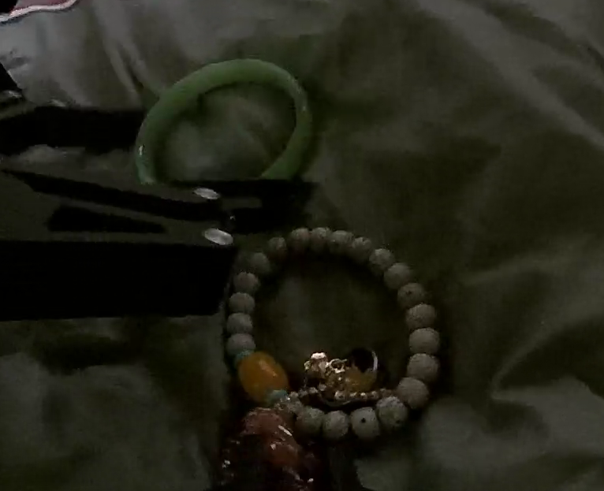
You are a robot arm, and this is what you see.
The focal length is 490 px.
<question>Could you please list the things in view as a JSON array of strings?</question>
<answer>["green bangle", "beaded bracelet", "small gold-coloured jewelry", "dark red item beside the beads", "black gripper jaws", "dark greenish fabric"]</answer>
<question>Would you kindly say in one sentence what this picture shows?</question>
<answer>A black gripper reaches in over dark, wrinkled fabric where a green bangle, a beaded bracelet and some small gold-coloured jewelry are lying.</answer>
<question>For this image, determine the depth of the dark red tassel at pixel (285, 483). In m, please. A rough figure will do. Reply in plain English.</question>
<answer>The photo places the dark red tassel at pixel (285, 483) at a depth of 0.11 metres.</answer>
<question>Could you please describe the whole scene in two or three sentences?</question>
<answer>In dim light, several pieces of jewelry rest on wrinkled, dark greenish fabric. A smooth green bangle lies near the top, and below it is a bracelet of greyish beads with one orange-yellow bead, some gold-coloured jewelry and something dark red next to it. Black gripper jaws come in from the left, near the bangle.</answer>
